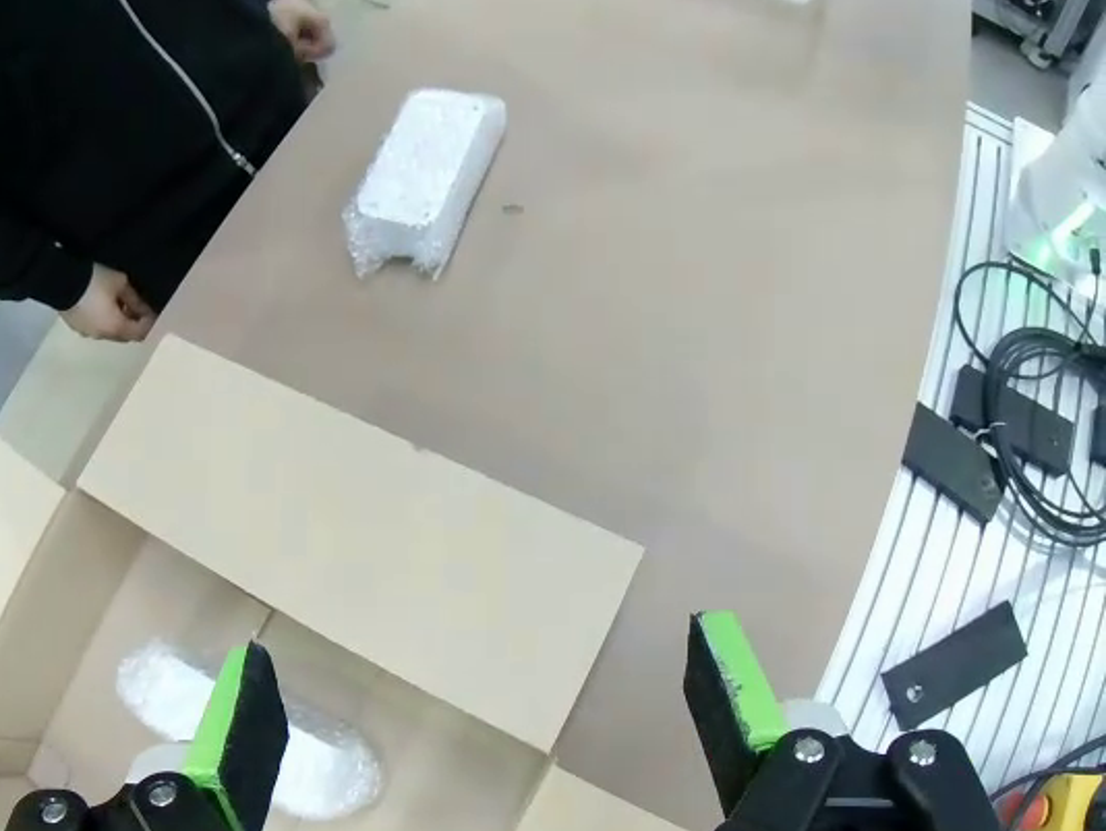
(1) What width must the gripper clear to close on the wrapped clock?
a. 135 mm
b. 87 mm
Solution: b. 87 mm
